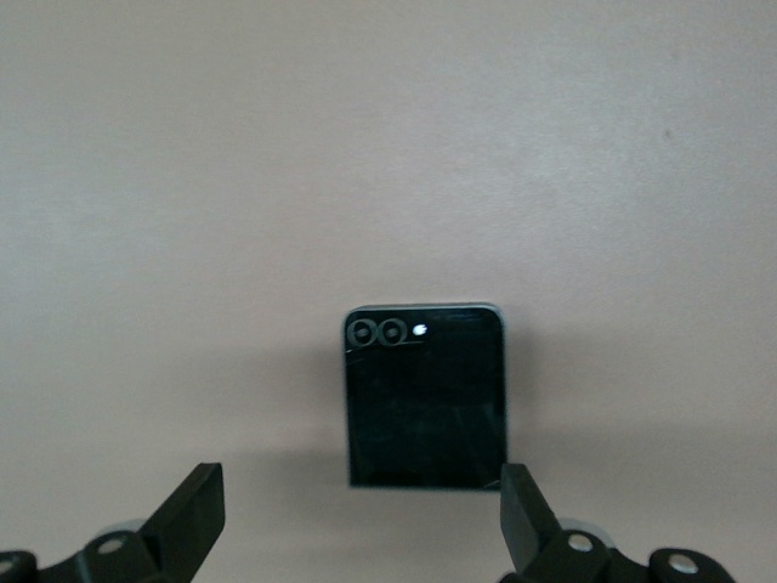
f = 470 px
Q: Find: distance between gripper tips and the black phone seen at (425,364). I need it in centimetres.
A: 5.7 cm away.
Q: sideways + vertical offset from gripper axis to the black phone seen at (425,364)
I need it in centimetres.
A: Shift 2.5 cm to the right and 2.9 cm up.
